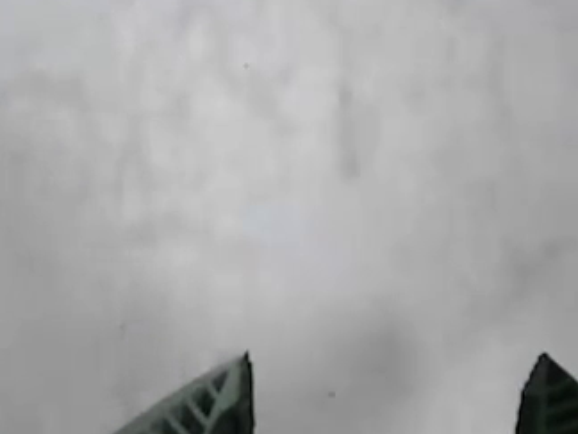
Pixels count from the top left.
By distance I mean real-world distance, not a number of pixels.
pixel (243, 300) → pixel (512, 122) length ... 2.4 inches
distance between pixel (339, 6) and pixel (384, 308) ... 2.3 inches
camera-to-pixel (189, 31) distance ... 6.6 inches
depth reading for pixel (443, 31) ... 6.1 inches
pixel (243, 300) distance from lens ... 6.1 inches
pixel (443, 31)–pixel (189, 31) distance ... 2.0 inches
